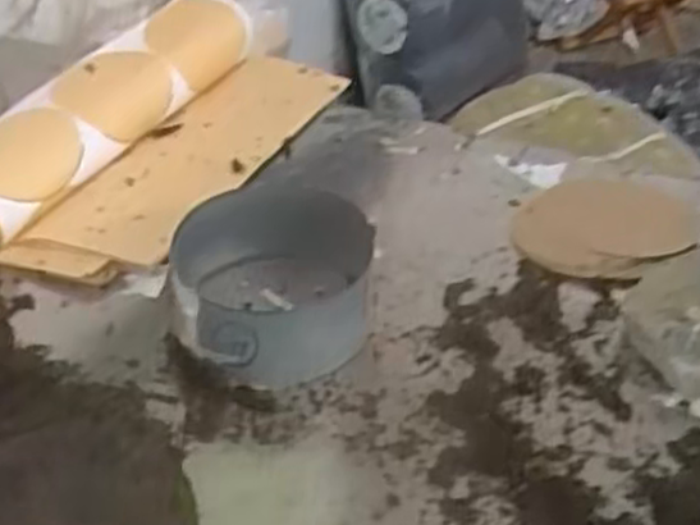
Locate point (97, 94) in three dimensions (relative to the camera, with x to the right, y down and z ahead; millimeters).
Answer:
(-302, -202, 1164)

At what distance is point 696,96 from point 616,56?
522 millimetres

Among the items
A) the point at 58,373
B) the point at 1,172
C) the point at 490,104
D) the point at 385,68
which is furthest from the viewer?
the point at 385,68

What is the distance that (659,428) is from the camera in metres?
0.81

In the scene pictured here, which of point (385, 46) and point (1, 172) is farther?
point (385, 46)

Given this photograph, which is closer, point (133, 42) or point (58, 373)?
point (58, 373)

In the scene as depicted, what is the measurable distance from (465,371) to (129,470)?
37.1cm

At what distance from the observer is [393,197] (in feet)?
3.57

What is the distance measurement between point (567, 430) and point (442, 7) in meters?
1.57

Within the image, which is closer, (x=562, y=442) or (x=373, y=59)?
(x=562, y=442)

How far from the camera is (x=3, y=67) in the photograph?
130.8cm

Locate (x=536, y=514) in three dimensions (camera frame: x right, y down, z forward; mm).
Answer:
(143, 192, 751)

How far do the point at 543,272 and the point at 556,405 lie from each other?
0.581ft

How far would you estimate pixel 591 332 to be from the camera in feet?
2.95

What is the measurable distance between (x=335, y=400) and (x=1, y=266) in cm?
40.0

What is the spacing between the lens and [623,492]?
0.76 meters

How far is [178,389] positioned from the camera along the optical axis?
0.86 metres

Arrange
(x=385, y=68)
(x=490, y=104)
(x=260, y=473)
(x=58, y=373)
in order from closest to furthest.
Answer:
(x=260, y=473) → (x=58, y=373) → (x=490, y=104) → (x=385, y=68)

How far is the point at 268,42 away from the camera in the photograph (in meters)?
1.52

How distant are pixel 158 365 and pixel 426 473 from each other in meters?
0.26

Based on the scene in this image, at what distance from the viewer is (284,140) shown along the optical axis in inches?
44.72

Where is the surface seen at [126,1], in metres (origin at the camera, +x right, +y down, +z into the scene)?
(-0.328, -0.381, 1.422)

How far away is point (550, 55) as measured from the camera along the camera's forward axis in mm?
2641
